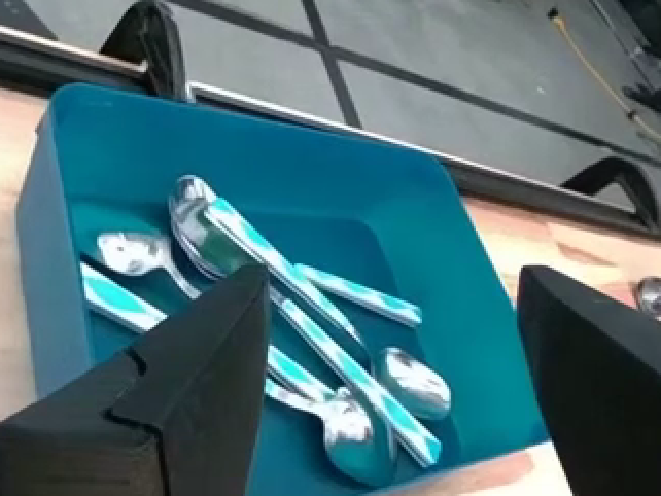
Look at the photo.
What move in the plane perpendicular to the gripper's axis makes the tool tip face the smooth turquoise plastic spoon handle at x=114, y=303 head-on (cm)?

10.7 centimetres to the left / 9.6 centimetres down

fingertips—the blue tray at x=353, y=200 distance (cm)?

about 32.0 centimetres

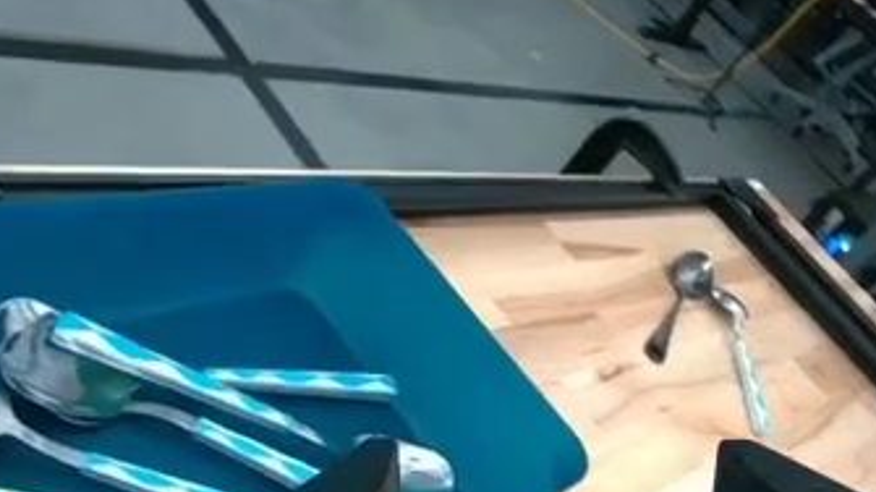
fingertips—the blue tray at x=273, y=278 distance (cm)?

about 33.2 centimetres

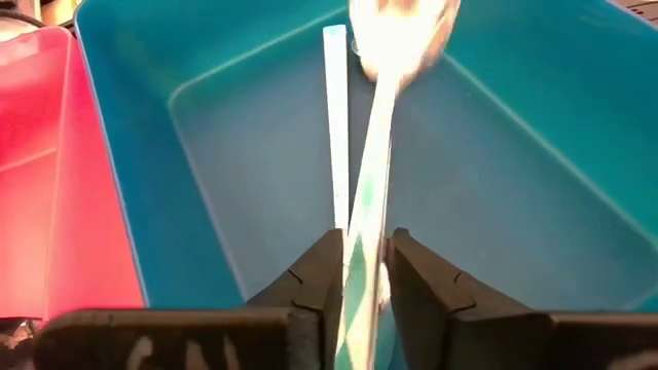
fingertips—the blue tray at x=524, y=169 distance (cm)?

about 9.9 centimetres

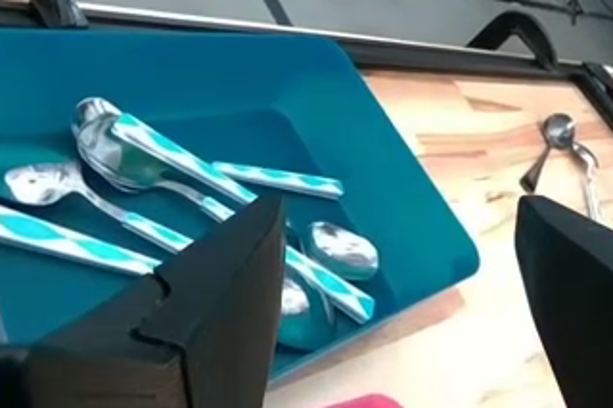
fingertips—the blue tray at x=259, y=98 distance (cm)?

about 32.4 centimetres

